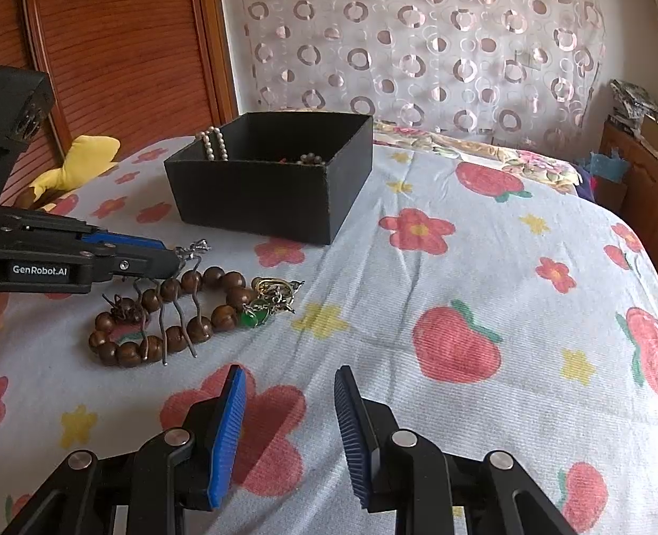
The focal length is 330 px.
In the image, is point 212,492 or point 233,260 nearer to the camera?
point 212,492

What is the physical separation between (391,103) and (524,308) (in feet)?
6.619

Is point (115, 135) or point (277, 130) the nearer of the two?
point (277, 130)

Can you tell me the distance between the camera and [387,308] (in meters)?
0.174

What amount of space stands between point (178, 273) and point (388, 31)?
2020 millimetres

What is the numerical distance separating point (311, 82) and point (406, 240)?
2.092 m

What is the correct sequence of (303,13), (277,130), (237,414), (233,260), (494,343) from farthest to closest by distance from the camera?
(303,13) → (277,130) → (233,260) → (494,343) → (237,414)

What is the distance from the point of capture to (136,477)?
2.06 inches

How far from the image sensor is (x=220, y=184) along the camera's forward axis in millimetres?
209

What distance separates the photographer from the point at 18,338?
152 millimetres

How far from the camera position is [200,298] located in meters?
0.180

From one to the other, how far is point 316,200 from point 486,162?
3.523ft

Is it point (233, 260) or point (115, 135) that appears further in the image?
point (115, 135)

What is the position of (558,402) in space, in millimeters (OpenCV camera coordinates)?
(117, 63, 123)

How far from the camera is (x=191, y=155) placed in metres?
0.237

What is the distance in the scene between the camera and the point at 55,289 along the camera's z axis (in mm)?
103

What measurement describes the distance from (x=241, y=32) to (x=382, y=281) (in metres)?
2.361

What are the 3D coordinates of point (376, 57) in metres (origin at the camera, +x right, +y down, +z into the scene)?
(0.325, -1.281, 1.694)

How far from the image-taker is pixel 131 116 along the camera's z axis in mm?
841

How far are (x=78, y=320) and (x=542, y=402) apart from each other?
0.275 m

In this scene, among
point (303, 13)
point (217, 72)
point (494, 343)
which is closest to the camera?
point (494, 343)

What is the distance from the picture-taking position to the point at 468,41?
1436 mm

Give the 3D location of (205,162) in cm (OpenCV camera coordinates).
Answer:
(-8.1, -7.2, 20.1)
